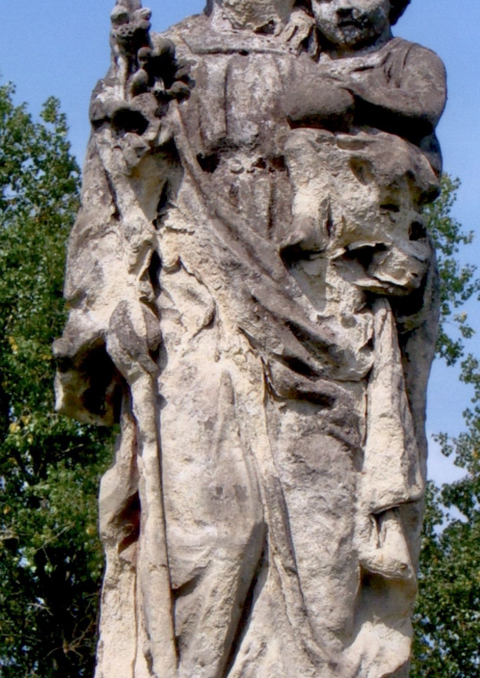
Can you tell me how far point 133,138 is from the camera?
21.7 feet

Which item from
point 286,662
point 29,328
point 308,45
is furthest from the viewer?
point 29,328

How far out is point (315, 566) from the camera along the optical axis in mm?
6158

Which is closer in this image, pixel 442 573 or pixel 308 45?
pixel 308 45

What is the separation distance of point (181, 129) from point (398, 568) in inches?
74.5

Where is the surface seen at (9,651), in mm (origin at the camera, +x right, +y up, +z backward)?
(-2758, -3748, -20799)

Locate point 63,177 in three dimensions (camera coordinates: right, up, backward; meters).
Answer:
(-2.34, 2.13, -23.20)

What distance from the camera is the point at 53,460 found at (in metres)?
21.4

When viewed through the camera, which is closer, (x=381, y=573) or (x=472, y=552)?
(x=381, y=573)

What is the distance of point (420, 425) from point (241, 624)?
1177mm

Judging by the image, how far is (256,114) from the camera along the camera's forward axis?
693 cm

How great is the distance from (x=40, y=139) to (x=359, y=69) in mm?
16800

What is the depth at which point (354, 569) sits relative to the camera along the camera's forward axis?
20.4 ft

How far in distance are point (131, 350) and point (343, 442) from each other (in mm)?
855

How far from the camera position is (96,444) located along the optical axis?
67.9 feet

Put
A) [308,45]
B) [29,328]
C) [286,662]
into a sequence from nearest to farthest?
[286,662], [308,45], [29,328]

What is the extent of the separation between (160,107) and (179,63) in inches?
9.9

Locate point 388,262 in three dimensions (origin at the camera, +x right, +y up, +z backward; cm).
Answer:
(57, 29, -665)

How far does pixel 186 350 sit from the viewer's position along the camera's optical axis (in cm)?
647

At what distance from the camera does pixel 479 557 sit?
68.2 feet

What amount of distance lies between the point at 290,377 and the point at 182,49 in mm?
1600

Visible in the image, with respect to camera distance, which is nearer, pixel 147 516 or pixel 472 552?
pixel 147 516

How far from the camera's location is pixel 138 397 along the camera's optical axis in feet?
21.0
